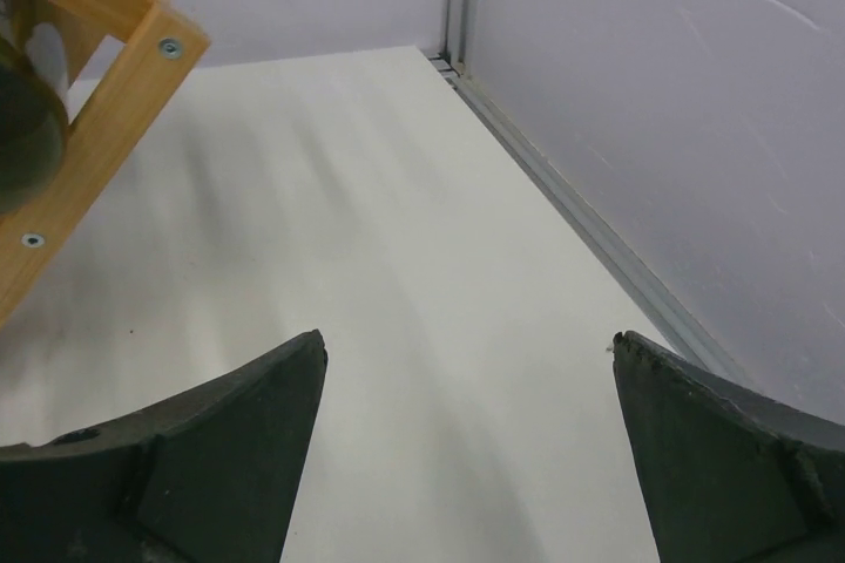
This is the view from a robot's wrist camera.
Placing a thin print of this photo face up on a lightbox and looking down, which side would the rack @ (95, 141) appear on: right or left?
Left.
From the wrist camera's view, on which side of the gripper, left or right, could another object sit without sharing the metal rail @ (589, 223)'s side?
Left.
